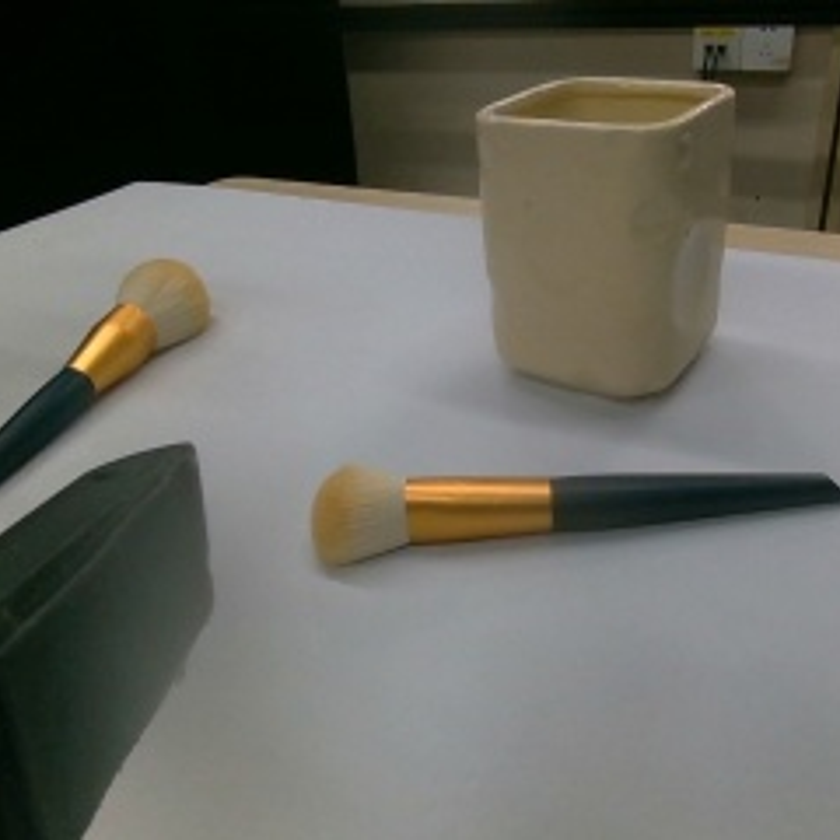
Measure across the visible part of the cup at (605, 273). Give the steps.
Actual span ~ 13.4 cm
Edge pixels: (605, 78), (605, 393)
Apparent span = 393 - 78 = 315 px
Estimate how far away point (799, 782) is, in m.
0.171
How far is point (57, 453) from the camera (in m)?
0.307
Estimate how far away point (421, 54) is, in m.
1.631
